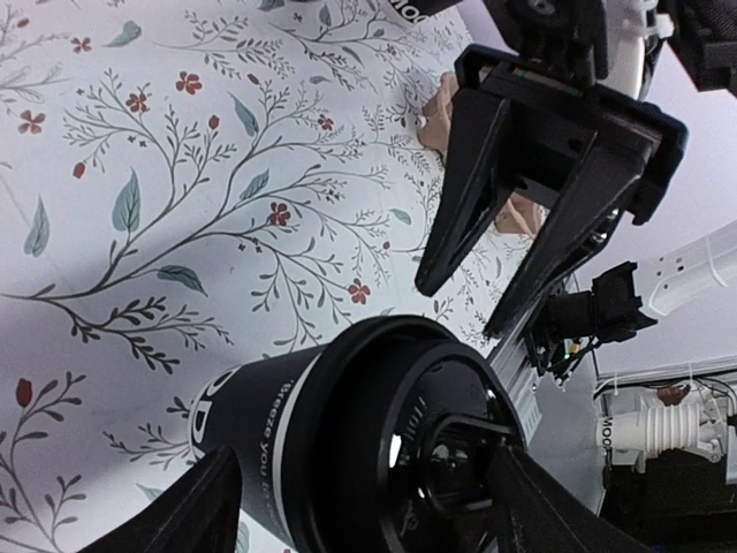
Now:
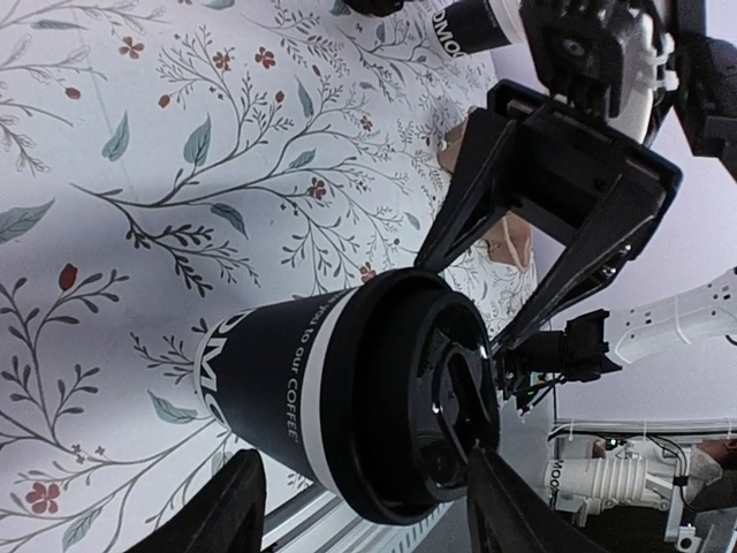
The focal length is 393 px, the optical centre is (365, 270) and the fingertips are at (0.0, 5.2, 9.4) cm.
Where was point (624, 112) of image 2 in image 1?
[614, 69]
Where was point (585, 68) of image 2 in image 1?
[559, 28]
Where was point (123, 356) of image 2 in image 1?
[102, 457]
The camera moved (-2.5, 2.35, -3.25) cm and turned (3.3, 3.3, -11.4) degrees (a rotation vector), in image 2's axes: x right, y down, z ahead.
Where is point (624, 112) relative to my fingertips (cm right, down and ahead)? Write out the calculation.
Same point in image 1: (614, 69)
Lens distortion: too large to triangulate
Estimated depth ≈ 15.3 cm
Right of the camera ≈ 12.7 cm
Down from the camera ≈ -7.8 cm
From the fingertips = (right, down, depth) - fingertips = (12.7, -7.8, 15.3) - (0.0, 5.2, 9.4) = (12.7, -13.0, 5.9) cm
If I closed now, would that point be between the fingertips? no
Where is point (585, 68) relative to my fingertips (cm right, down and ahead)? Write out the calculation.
Same point in image 1: (559, 28)
Lens distortion: too large to triangulate
Estimated depth ≈ 11.0 cm
Right of the camera ≈ 7.7 cm
Down from the camera ≈ -7.1 cm
From the fingertips = (right, down, depth) - fingertips = (7.7, -7.1, 11.0) - (0.0, 5.2, 9.4) = (7.7, -12.3, 1.6) cm
If I closed now, would that point be between the fingertips? no
